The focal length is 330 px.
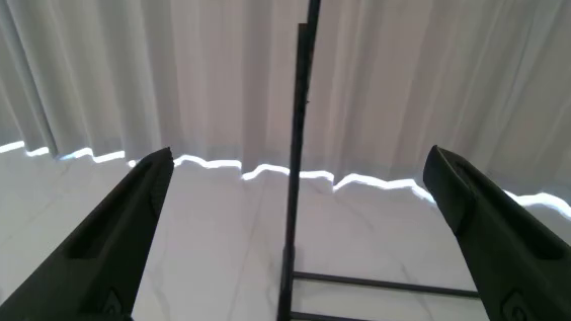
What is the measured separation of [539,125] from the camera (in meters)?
1.281

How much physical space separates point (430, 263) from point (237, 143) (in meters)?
0.879

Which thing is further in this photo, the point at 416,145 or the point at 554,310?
the point at 416,145

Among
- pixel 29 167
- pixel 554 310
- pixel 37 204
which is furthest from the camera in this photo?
pixel 29 167

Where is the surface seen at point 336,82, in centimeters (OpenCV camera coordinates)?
(19.9, -30.2, 128.1)

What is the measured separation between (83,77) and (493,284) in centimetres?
153.6

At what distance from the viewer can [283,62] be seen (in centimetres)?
126.9

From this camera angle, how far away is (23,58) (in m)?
1.267

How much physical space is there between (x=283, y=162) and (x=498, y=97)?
0.864 meters

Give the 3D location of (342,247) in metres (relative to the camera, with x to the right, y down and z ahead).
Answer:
(0.201, 0.306, 1.148)

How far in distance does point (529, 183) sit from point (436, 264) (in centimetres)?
66.4

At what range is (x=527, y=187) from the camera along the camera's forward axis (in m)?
1.428

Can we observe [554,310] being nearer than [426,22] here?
Yes

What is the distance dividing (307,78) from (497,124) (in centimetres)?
99.4

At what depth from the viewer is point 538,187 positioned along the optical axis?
1.431 metres

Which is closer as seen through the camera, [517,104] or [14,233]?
[14,233]

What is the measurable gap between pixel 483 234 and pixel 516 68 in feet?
4.203

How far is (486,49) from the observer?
114.9 cm

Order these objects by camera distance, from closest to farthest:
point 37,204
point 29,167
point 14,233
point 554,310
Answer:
1. point 554,310
2. point 14,233
3. point 37,204
4. point 29,167

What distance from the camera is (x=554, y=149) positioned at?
1335 mm

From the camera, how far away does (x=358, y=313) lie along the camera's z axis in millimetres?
931

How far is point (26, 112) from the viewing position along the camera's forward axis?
139.6cm

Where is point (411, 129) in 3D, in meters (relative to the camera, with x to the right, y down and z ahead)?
(0.512, -0.127, 1.347)
